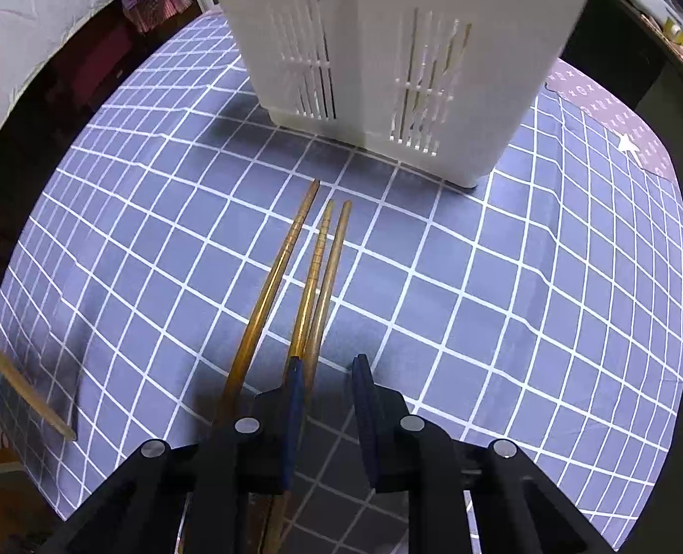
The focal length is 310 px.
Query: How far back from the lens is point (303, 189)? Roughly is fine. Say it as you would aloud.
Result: sixteen centimetres
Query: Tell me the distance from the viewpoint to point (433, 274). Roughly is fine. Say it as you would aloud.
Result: fourteen centimetres
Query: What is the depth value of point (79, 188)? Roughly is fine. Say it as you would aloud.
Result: eighteen centimetres
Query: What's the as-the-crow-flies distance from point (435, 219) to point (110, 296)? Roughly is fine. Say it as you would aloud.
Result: twenty centimetres
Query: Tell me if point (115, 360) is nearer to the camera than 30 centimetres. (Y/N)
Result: Y
